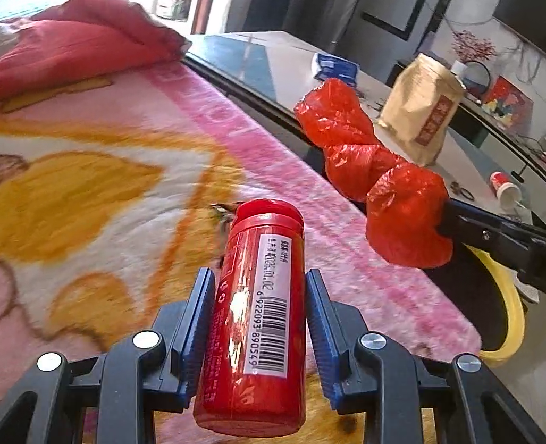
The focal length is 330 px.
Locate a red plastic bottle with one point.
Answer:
(257, 317)

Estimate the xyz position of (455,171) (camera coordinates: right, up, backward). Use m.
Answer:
(0.539, 0.139, -0.848)

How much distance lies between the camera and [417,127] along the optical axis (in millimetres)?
745

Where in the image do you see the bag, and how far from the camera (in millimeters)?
(369,163), 176 millimeters

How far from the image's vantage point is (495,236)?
5.28 inches

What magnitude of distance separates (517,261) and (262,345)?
11.5 cm

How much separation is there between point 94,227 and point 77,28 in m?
0.352

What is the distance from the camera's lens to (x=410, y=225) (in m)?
0.153

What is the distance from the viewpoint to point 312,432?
177 millimetres

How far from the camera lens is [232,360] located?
8.8 centimetres

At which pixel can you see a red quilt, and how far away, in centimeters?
[60,46], 32.9 centimeters

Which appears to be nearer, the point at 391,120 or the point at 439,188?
the point at 439,188

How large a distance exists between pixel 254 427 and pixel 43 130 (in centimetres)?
34.5

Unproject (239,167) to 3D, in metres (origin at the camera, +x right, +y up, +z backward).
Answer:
(-0.034, 0.056, -0.331)

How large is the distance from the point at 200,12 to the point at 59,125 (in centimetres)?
182.5

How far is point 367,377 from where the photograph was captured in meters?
0.073

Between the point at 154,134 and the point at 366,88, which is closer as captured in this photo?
the point at 154,134

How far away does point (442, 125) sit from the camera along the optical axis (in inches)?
27.75

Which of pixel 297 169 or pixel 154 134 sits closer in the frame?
pixel 154 134

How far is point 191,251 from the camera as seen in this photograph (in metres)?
0.245
